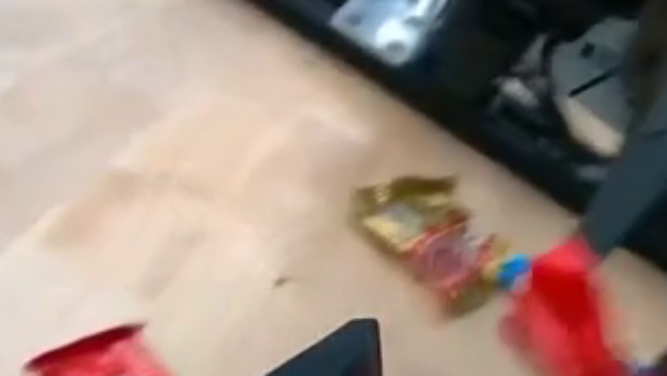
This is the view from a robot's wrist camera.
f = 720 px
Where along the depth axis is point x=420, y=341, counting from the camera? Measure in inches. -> 12.1in
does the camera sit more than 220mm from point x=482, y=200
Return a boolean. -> true
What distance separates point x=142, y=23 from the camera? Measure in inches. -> 15.3in
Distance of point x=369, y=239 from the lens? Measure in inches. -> 13.5in
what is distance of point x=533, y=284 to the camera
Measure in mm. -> 121mm
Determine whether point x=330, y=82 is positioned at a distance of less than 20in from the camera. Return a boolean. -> true
